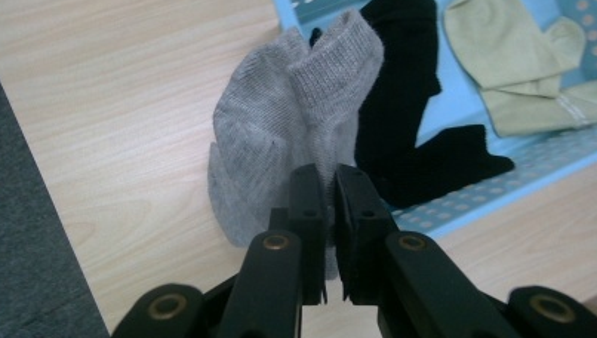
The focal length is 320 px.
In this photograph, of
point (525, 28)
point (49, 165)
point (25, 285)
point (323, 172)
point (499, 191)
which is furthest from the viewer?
point (25, 285)

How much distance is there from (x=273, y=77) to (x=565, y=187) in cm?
35.1

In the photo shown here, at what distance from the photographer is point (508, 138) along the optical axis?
31.0 centimetres

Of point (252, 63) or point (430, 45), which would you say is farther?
point (430, 45)

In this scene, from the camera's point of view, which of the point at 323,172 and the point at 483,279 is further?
the point at 483,279

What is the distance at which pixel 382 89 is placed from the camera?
0.282 meters

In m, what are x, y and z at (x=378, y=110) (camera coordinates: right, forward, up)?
(0.070, 0.283, 0.051)

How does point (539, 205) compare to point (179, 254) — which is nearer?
point (179, 254)

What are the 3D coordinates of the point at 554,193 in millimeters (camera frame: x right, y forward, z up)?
(257, 323, -25)

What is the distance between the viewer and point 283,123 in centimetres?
12.1

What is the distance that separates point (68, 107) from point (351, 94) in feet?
0.852

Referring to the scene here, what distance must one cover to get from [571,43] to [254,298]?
1.276 ft

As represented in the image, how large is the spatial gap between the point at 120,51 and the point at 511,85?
1.153ft

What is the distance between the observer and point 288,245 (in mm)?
70

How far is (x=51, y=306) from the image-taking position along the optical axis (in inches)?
35.42

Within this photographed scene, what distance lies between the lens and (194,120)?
275 millimetres

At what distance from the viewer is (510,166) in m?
0.261

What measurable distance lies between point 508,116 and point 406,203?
0.140 m

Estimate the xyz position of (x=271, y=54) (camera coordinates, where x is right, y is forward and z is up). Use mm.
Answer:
(-9, 113, 40)

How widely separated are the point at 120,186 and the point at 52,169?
5.5 cm

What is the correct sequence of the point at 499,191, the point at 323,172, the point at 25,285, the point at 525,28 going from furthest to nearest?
1. the point at 25,285
2. the point at 525,28
3. the point at 499,191
4. the point at 323,172

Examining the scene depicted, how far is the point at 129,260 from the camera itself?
26.9 cm

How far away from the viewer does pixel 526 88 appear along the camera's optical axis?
0.302 metres
